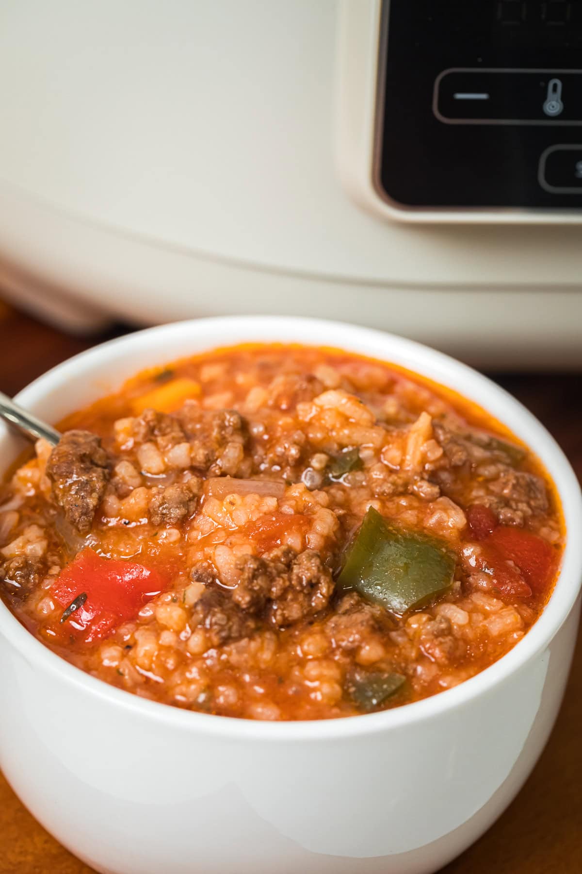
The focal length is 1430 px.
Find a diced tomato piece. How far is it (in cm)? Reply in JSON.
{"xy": [103, 594], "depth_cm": 27.6}
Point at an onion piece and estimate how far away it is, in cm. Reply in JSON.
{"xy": [242, 487], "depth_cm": 29.6}
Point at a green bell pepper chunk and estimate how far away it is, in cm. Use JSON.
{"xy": [396, 565], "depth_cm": 27.8}
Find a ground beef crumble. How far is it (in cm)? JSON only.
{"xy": [78, 476], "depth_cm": 29.2}
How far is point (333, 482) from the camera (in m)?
0.305
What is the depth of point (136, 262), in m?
0.351
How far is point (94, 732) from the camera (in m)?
0.252
